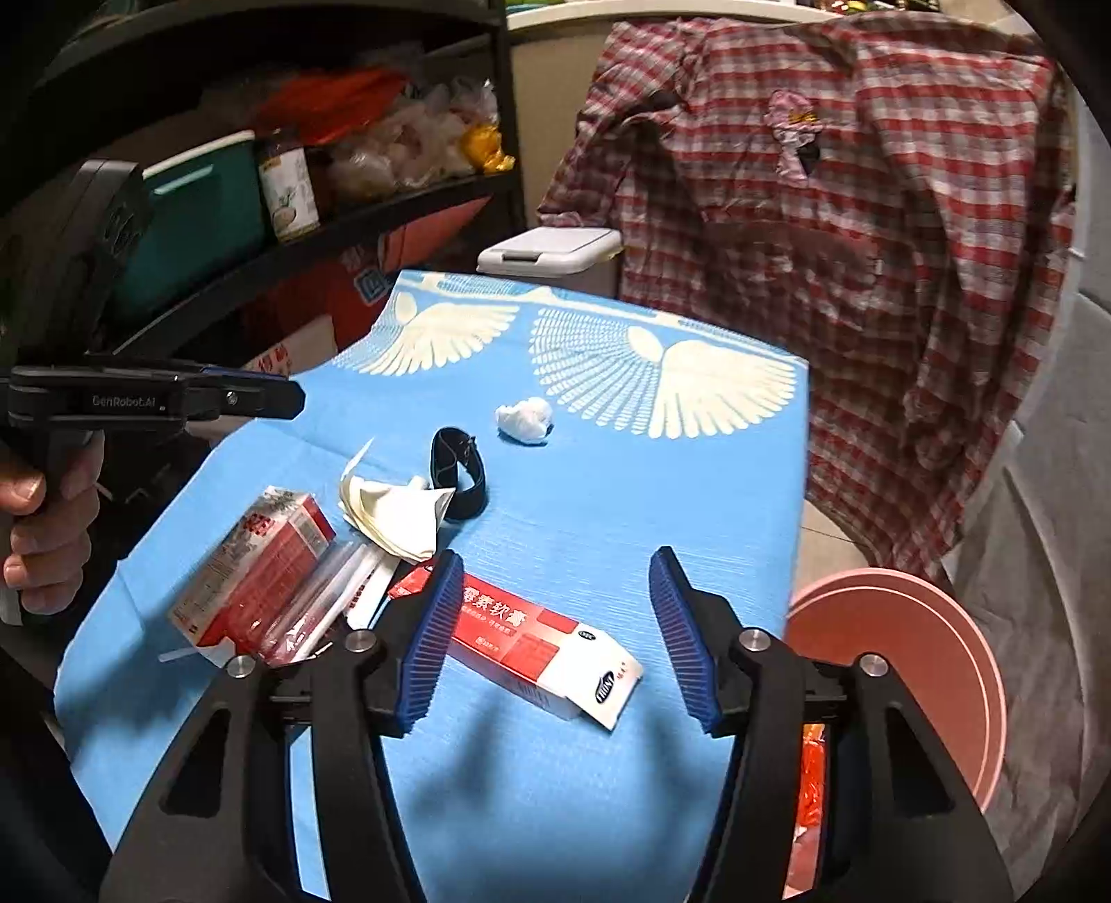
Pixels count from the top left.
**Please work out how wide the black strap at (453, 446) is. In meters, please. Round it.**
About 0.03 m across.

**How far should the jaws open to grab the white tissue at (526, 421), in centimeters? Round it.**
I'd put it at 4 cm.

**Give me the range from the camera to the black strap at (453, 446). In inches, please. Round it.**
Looks like 11 in.

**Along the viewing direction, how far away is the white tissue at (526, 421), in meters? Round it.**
Depth: 0.31 m.

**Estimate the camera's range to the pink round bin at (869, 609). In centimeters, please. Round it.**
The camera is 25 cm from the pink round bin at (869, 609).

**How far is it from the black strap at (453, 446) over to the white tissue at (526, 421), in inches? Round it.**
Somewhere around 2 in.

